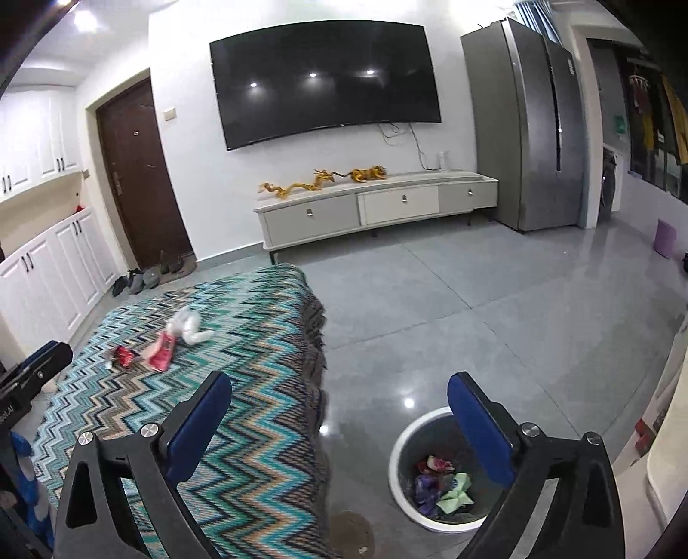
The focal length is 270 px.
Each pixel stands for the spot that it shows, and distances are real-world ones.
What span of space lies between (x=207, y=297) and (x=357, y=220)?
51.85 inches

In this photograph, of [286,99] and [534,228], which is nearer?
[286,99]

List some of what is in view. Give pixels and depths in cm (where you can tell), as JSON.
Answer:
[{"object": "round white-rimmed bin", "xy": [413, 430], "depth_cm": 42.9}, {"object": "red wrapper", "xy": [123, 356], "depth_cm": 35.7}, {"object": "purple stool", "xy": [665, 238]}, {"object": "pink wrapper", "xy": [161, 351], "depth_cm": 36.1}]

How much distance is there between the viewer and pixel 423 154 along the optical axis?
5.790ft

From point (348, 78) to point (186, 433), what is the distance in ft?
6.464

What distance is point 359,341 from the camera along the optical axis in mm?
1036

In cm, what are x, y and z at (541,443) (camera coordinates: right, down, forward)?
(6.3, 4.5, 5.5)

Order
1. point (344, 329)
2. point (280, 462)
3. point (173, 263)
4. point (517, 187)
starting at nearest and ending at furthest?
point (280, 462)
point (344, 329)
point (517, 187)
point (173, 263)

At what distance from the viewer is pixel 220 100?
3.985 feet

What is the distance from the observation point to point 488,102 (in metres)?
1.382

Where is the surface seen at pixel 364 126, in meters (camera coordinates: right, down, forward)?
(0.175, -1.225, 1.580)

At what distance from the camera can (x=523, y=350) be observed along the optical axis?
0.825 m

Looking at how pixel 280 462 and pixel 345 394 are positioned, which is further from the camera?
pixel 345 394

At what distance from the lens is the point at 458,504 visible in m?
0.383

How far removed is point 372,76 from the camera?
132.1 centimetres

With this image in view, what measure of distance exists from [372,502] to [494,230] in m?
1.970

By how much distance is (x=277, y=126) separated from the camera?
142.1 centimetres

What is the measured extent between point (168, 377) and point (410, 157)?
2040 millimetres
